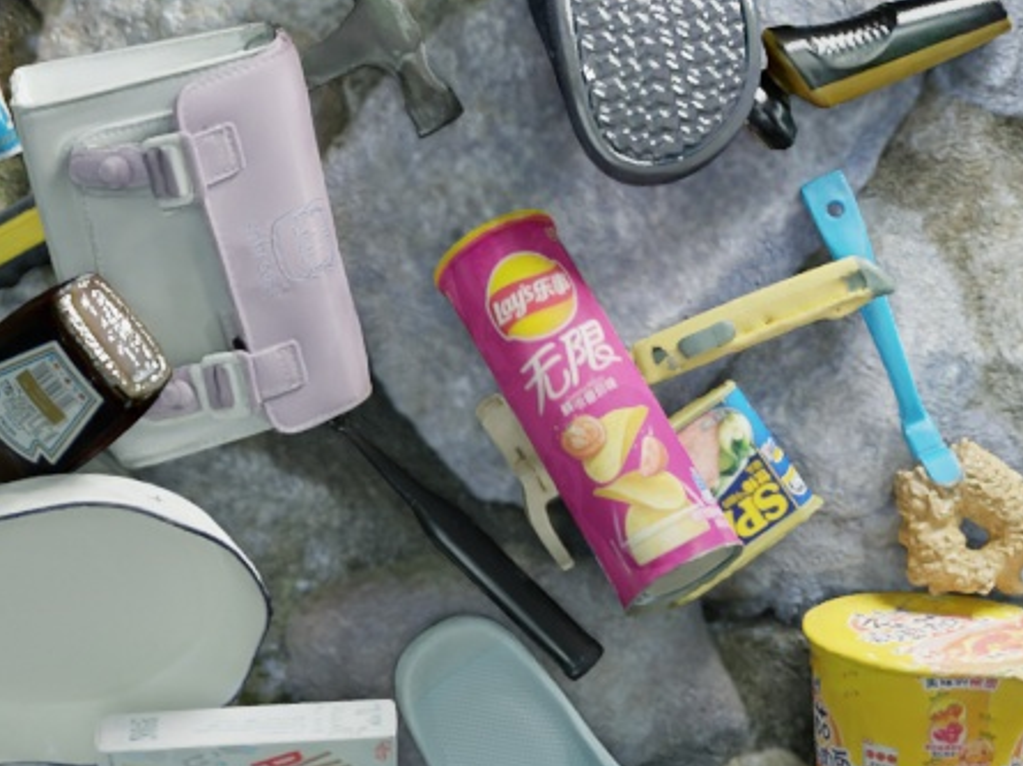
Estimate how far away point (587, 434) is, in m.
1.05
